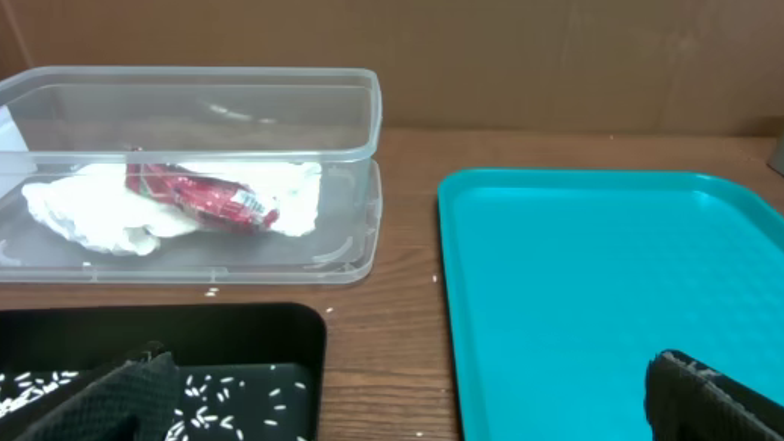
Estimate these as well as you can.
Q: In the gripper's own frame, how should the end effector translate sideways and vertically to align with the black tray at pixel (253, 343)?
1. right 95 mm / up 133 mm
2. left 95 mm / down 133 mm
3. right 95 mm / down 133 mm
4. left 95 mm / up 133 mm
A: 2. left 95 mm / down 133 mm
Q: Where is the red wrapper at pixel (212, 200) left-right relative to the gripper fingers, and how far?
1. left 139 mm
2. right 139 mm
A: 1. left 139 mm
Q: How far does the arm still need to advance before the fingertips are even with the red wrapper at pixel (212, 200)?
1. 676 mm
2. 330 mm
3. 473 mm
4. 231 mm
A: 4. 231 mm
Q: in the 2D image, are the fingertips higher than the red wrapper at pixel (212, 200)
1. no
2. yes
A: 1. no
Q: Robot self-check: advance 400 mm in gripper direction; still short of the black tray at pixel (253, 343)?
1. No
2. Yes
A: 1. No
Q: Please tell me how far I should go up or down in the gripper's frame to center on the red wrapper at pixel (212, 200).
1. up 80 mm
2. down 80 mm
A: 2. down 80 mm
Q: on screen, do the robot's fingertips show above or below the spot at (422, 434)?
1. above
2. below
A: 1. above
